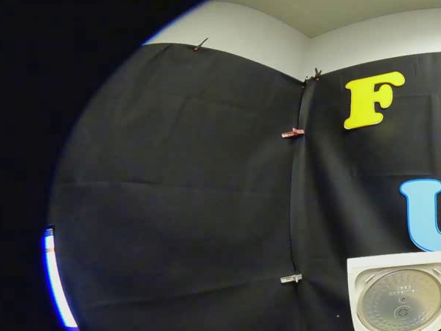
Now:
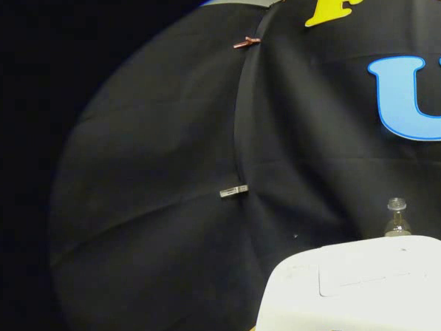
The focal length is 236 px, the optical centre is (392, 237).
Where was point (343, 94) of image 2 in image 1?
[381, 212]
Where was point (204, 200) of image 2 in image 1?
[268, 283]
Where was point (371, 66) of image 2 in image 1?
[402, 187]
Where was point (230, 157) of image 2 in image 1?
[287, 248]
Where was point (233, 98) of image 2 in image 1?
[288, 196]
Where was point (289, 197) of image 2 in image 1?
[335, 286]
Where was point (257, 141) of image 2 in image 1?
[309, 238]
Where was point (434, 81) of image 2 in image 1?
out of view
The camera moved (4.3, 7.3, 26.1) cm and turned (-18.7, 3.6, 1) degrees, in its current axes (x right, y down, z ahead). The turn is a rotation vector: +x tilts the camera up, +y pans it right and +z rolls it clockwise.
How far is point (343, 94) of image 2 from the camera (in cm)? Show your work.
Match in image 1: (381, 212)
Lens distortion: too large to triangulate
Estimated depth ~ 55.5 cm
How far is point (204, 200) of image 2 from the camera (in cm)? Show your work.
Match in image 1: (268, 283)
Lens distortion: too large to triangulate
Estimated depth ~ 57.7 cm
